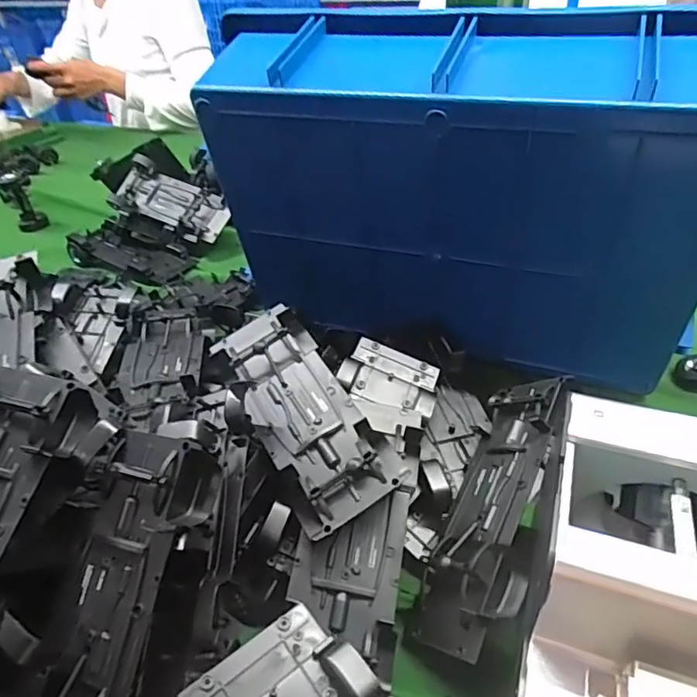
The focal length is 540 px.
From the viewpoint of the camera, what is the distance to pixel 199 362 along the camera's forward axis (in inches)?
18.52

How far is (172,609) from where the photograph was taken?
308 mm

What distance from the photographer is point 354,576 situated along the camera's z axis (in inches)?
13.71

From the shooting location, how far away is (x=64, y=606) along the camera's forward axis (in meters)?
0.298

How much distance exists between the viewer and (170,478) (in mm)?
296

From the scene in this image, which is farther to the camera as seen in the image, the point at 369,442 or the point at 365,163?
the point at 365,163

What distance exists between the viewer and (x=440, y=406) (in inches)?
18.11

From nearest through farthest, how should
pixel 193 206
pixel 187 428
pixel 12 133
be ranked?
1. pixel 187 428
2. pixel 193 206
3. pixel 12 133

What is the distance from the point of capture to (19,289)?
420mm

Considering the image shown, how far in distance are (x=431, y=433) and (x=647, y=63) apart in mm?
296

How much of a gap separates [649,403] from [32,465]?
516mm

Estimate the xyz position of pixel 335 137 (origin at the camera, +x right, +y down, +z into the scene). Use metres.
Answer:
(-0.010, -0.167, 0.429)

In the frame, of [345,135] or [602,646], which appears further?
[345,135]

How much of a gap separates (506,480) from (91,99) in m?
1.305

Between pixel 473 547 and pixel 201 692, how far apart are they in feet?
0.561

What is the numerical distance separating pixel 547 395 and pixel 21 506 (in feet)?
1.081

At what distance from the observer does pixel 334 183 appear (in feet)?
1.527

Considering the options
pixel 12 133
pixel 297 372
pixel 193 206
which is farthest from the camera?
pixel 12 133

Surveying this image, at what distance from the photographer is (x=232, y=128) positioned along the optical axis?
44.0 centimetres

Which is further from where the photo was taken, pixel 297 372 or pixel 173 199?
pixel 173 199

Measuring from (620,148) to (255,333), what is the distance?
306mm

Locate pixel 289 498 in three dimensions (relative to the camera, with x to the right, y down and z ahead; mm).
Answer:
(-41, 104, 376)

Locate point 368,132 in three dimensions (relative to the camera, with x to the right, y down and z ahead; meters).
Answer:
(0.016, -0.170, 0.426)
